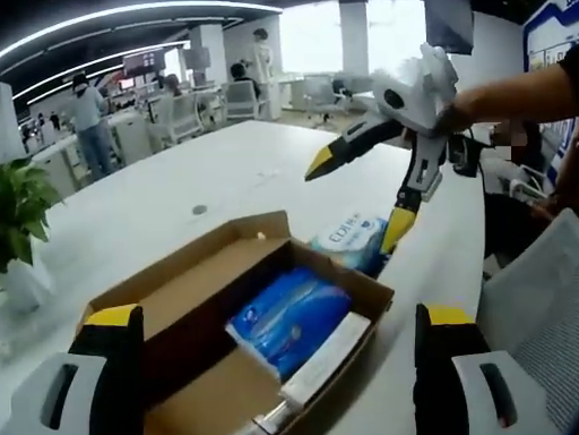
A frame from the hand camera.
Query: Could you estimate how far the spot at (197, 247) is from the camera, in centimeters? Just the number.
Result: 38.6
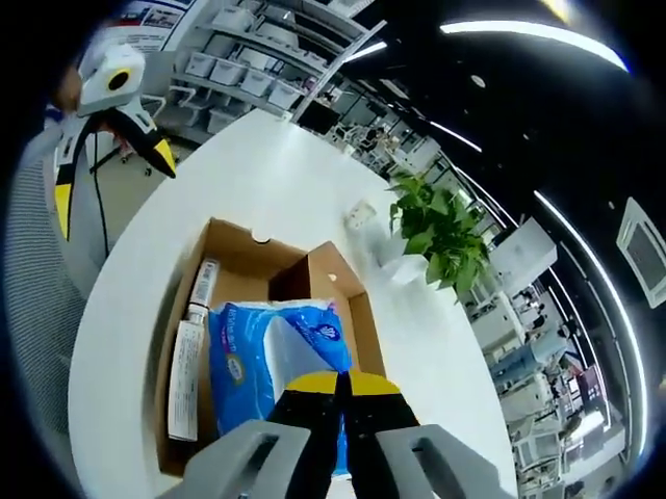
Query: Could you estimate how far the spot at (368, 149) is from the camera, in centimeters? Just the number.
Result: 487.6
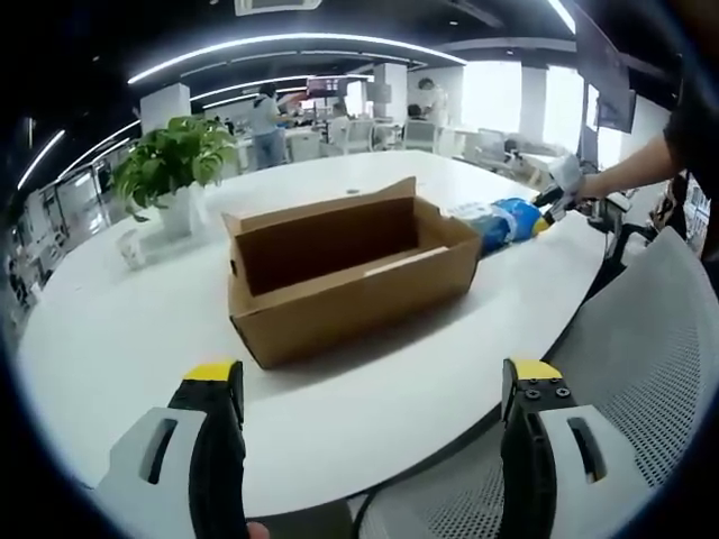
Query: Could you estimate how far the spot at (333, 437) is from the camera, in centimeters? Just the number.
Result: 16.8
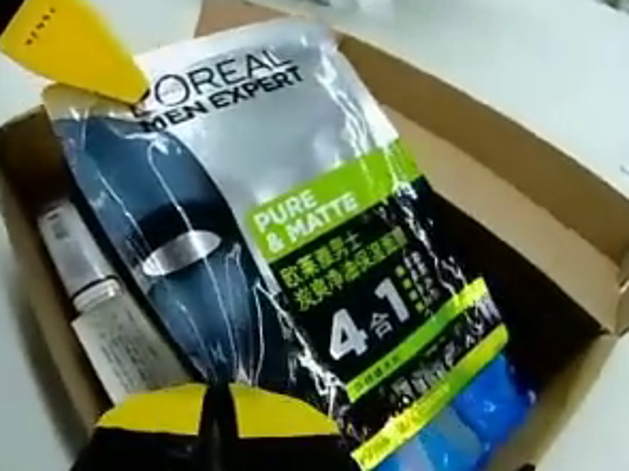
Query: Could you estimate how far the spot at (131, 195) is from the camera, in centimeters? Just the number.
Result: 12.0
